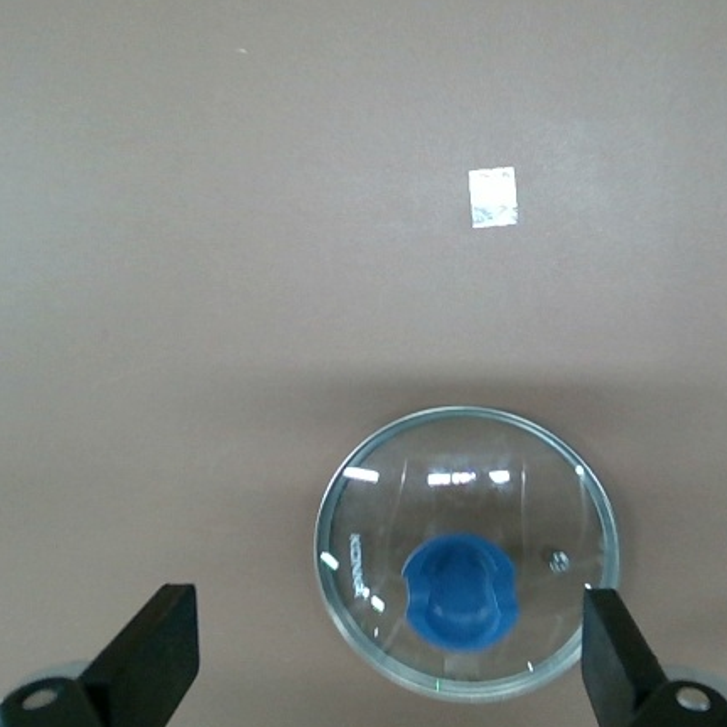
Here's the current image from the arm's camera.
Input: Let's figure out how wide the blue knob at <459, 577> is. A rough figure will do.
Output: 5 cm.
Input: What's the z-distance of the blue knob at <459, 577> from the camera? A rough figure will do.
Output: 33 cm.
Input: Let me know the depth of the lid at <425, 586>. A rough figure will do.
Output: 33 cm.
